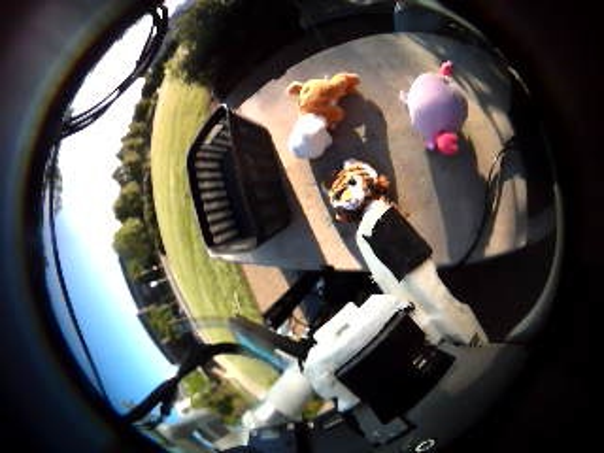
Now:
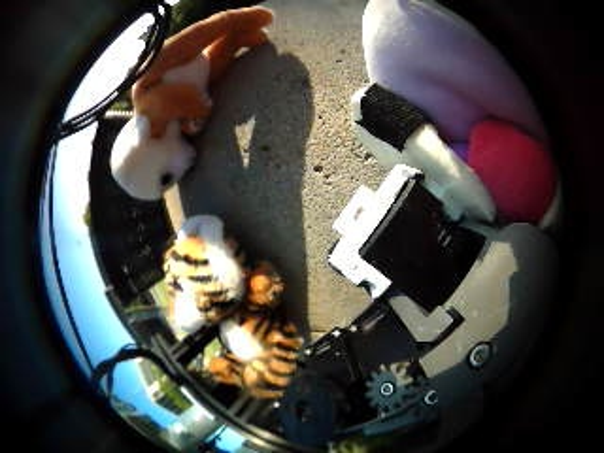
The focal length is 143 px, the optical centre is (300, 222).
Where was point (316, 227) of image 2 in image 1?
[395, 158]
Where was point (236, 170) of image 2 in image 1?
[359, 145]
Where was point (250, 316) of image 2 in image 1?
[380, 194]
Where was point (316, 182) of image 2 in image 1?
[392, 143]
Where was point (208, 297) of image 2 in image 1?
[368, 181]
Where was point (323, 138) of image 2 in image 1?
[391, 130]
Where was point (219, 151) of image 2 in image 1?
[347, 138]
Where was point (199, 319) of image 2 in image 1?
[362, 195]
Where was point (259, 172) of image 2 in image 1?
[370, 143]
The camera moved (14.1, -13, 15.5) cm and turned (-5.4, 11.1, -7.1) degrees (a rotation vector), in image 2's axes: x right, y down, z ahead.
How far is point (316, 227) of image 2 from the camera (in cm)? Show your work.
In image 1: (395, 158)
Lens distortion: too large to triangulate
Estimated depth ~ 9.3 cm
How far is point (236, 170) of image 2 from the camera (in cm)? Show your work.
In image 1: (359, 145)
Lens distortion: too large to triangulate
Estimated depth ~ 10.6 cm
